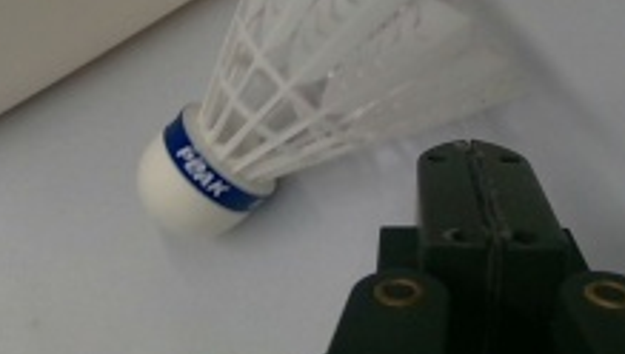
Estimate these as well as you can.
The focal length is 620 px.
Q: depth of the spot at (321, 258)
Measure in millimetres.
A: 143
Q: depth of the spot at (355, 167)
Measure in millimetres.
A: 149
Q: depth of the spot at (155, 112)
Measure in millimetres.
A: 176
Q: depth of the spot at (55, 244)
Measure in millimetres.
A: 171
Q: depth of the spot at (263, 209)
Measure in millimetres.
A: 153
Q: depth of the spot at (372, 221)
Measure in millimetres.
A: 142
